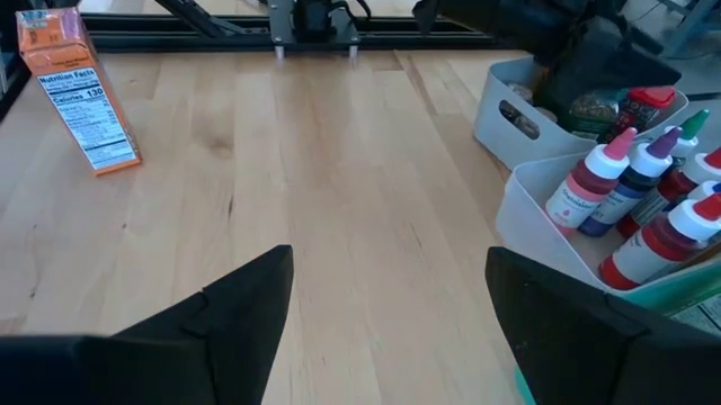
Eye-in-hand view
Q: the 3d offset from hand to the grey bin located at x=530, y=118 in hand frame
Use centimetres.
A: 15.8 right, then 0.5 up, then 26.9 forward
